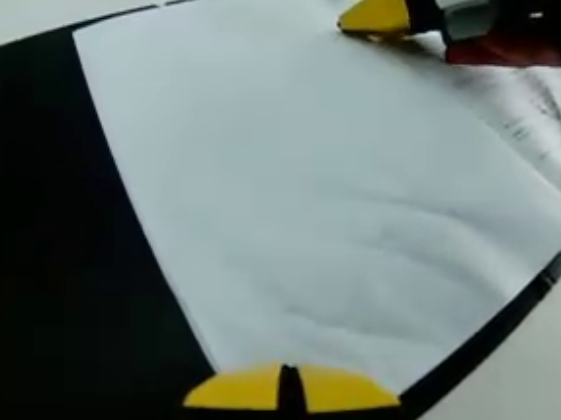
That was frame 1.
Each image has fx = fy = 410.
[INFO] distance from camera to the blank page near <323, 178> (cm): 17.9
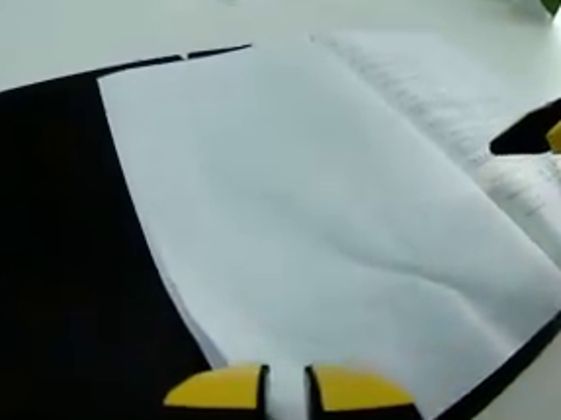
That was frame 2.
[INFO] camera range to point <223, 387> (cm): 9.2
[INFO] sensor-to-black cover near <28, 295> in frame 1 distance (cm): 12.9
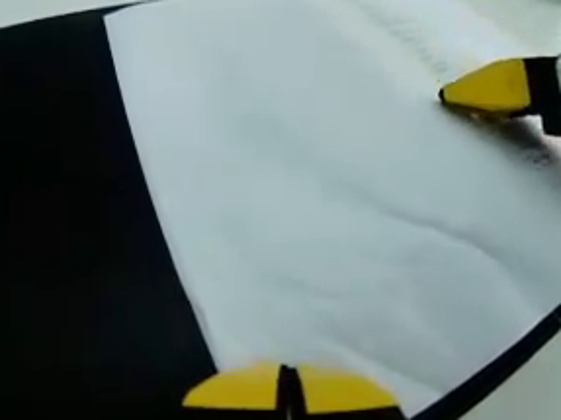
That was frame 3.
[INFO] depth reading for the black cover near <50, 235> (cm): 14.2
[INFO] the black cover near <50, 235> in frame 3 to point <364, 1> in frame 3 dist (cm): 30.1
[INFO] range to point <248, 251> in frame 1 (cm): 15.3
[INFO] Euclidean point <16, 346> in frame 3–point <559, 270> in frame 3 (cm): 22.6
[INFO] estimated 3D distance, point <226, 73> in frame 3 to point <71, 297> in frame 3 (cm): 14.8
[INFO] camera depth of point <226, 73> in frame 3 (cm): 22.1
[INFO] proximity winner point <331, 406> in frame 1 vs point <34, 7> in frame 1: point <331, 406> in frame 1
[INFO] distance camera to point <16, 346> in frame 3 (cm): 11.3
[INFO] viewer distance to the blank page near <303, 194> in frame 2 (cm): 21.5
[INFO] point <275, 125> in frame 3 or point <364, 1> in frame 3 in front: point <275, 125> in frame 3
